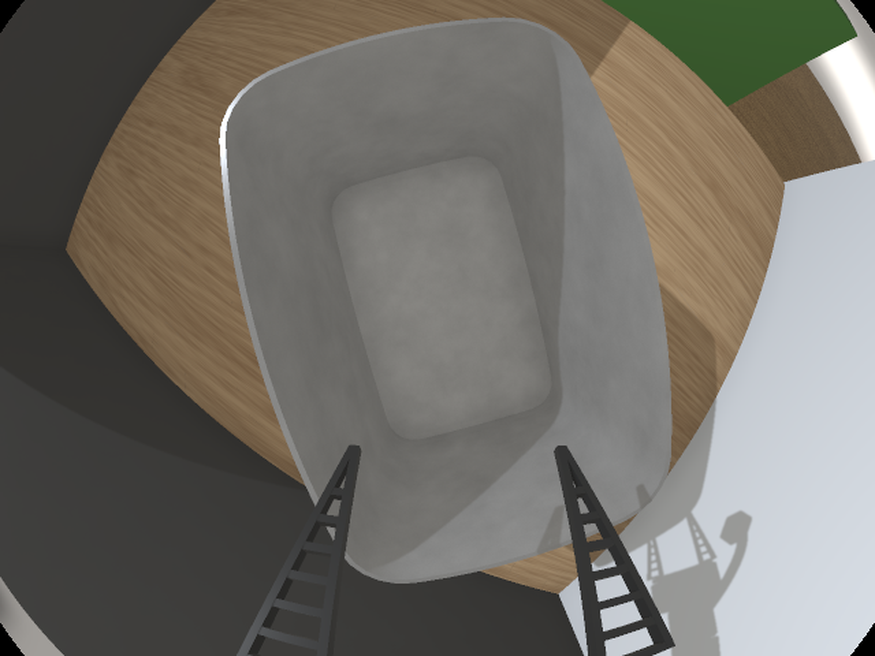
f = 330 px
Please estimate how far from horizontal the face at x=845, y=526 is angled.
roughly 90 deg
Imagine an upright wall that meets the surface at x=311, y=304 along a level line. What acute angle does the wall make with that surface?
roughly 0 deg
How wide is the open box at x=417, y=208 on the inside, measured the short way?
roughly 234 millimetres
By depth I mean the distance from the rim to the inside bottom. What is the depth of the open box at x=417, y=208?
roughly 254 millimetres
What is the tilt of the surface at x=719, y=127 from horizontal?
roughly 0 deg
